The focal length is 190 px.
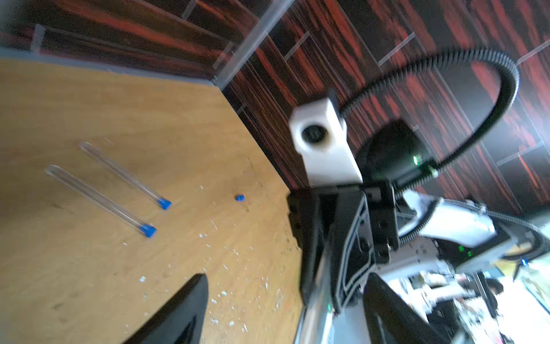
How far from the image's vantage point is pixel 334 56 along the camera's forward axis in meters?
0.637

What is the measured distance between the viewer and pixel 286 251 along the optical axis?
1.929 ft

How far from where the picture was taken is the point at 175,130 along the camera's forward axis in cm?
49.0

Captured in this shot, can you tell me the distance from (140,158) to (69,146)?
0.316 ft

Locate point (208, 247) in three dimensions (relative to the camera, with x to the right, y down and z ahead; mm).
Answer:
(-152, 142, 397)

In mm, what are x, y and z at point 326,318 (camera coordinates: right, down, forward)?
(27, 83, 118)

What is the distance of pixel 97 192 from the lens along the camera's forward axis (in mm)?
300

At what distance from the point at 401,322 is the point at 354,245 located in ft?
0.290

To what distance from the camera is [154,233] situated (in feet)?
1.094

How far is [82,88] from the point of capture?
0.364 m

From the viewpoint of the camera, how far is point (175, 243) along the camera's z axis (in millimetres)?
352

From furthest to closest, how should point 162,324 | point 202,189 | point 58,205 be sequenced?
point 202,189 → point 58,205 → point 162,324

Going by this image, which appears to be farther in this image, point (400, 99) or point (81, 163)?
point (400, 99)

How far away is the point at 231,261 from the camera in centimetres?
42.1

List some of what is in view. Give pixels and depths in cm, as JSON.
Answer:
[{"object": "small bright blue stopper", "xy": [148, 230], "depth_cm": 32.1}]

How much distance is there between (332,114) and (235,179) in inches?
18.63

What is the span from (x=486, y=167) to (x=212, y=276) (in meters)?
0.820
